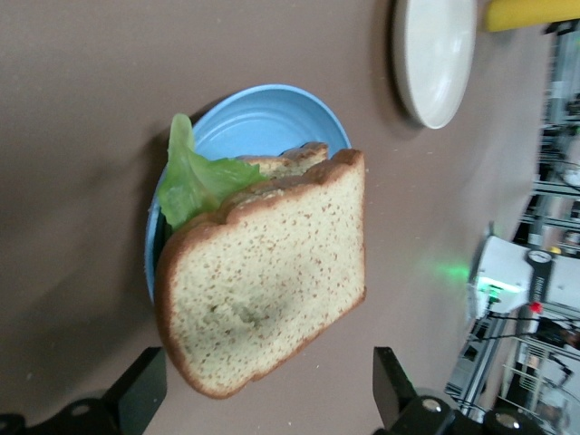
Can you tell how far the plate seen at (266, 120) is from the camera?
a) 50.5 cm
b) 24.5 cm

b) 24.5 cm

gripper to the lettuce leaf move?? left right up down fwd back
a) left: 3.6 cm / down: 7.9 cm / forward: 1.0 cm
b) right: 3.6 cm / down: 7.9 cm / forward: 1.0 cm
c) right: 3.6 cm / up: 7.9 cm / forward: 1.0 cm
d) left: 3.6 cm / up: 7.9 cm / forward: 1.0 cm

d) left: 3.6 cm / up: 7.9 cm / forward: 1.0 cm

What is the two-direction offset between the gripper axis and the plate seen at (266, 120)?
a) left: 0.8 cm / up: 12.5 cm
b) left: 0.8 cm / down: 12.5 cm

a) left: 0.8 cm / up: 12.5 cm

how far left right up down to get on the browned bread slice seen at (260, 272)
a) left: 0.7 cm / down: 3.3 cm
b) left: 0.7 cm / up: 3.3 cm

b) left: 0.7 cm / up: 3.3 cm

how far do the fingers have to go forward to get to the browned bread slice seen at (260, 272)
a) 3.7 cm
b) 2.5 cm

b) 2.5 cm

